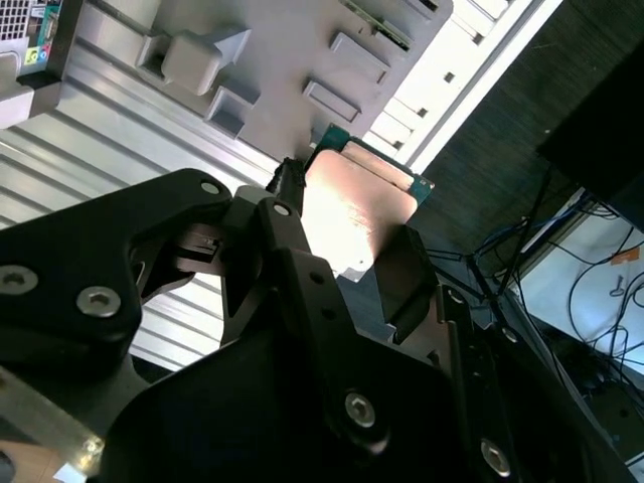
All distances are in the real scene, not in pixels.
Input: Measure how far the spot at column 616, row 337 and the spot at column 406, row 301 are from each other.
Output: Around 1.804 metres
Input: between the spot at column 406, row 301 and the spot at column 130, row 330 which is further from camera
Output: The spot at column 406, row 301
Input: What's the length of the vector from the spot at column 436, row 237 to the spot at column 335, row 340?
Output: Around 1.437 metres
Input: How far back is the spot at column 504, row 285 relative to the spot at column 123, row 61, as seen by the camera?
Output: Around 0.767 metres
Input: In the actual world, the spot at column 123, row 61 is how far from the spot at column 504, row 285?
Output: Around 1.092 metres
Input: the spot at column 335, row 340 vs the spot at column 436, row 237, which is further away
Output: The spot at column 436, row 237
